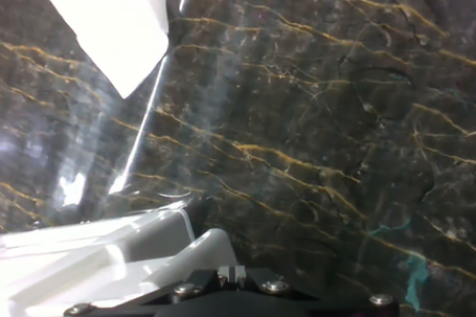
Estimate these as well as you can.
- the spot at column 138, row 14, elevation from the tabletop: 2 cm
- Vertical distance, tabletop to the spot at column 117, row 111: 0 cm
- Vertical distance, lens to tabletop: 37 cm
